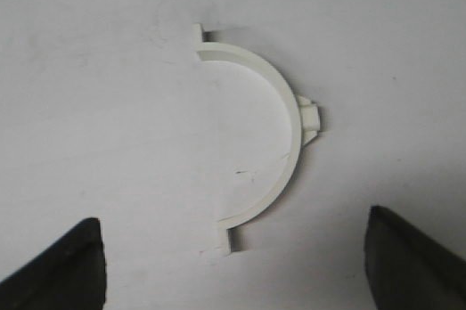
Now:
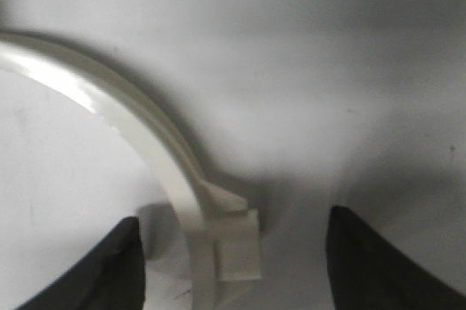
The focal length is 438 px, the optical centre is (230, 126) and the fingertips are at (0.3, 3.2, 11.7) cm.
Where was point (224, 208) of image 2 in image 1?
[303, 103]
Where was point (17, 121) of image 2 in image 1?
[215, 85]
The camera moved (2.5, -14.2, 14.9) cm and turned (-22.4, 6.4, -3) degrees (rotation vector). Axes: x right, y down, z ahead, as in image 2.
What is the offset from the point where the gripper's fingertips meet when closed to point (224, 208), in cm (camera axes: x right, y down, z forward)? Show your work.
Match in image 1: (303, 103)
Lens distortion: small
Corrected for the turn = (303, 103) rotated by (22.4, -6.4, 3) degrees = (264, -77)
Parallax in y = -77 - 208 = -285 px
Pixels from centre = -77 - 126 = -203 px
Depth = (focal length * move down - pixels from centre * move ahead) / parallax = (438 * (-14.2) - (-203) * 14.9) / (-285) = (-6219.6 - (-3024.7)) / (-285) = -3194.9 / (-285) = 11.2 cm
Right of the camera = (x - centre x) * depth / focal length = (224 - 230) * 11.2 / 438 = -0.2 cm
Down from the camera = (y - centre y) * depth / focal length = (208 - 126) * 11.2 / 438 = 2.1 cm
Offset = (right, down, depth) - fingertips = (-0.2, 2.1, 11.2) - (0.3, 3.2, 11.7) = (-0.5, -1.1, -0.5) cm
Between the fingers? maybe
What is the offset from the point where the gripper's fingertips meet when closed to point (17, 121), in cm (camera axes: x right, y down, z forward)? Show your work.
Match in image 1: (215, 85)
Lens distortion: small
Corrected for the turn = (215, 85) rotated by (22.4, -6.4, 3) degrees = (167, -108)
Parallax in y = -108 - 121 = -229 px
Pixels from centre = -108 - 126 = -234 px
Depth = (focal length * move down - pixels from centre * move ahead) / parallax = (438 * (-14.2) - (-234) * 14.9) / (-229) = (-6219.6 - (-3486.6)) / (-229) = -2733 / (-229) = 11.9 cm
Right of the camera = (x - centre x) * depth / focal length = (17 - 230) * 11.9 / 438 = -5.8 cm
Down from the camera = (y - centre y) * depth / focal length = (121 - 126) * 11.9 / 438 = -0.1 cm
Offset = (right, down, depth) - fingertips = (-5.8, -0.1, 11.9) - (0.3, 3.2, 11.7) = (-6.1, -3.3, 0.2) cm
Between the fingers? no
